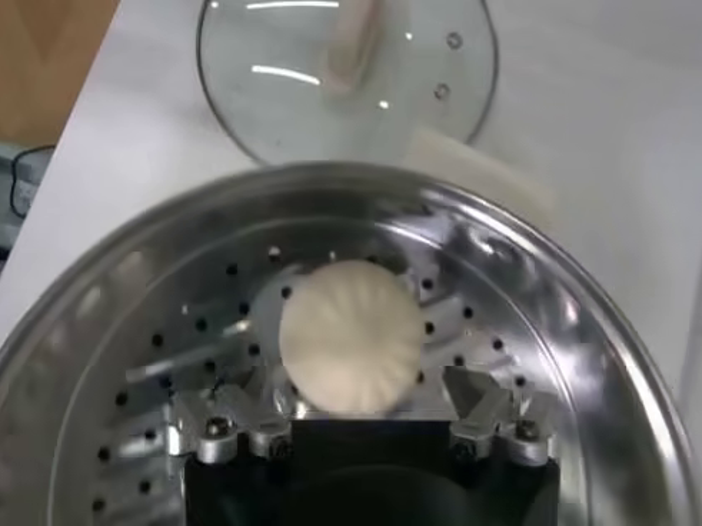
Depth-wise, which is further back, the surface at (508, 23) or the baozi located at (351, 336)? the surface at (508, 23)
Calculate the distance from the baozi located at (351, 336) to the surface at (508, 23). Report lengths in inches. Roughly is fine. approximately 16 inches
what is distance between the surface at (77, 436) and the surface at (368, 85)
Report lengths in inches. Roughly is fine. approximately 14 inches
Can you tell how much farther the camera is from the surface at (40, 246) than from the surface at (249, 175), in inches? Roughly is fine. approximately 8 inches
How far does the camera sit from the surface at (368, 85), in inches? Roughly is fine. approximately 17 inches
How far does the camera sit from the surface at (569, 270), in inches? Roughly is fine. approximately 8 inches
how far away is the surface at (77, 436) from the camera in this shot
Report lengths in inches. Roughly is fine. approximately 9 inches
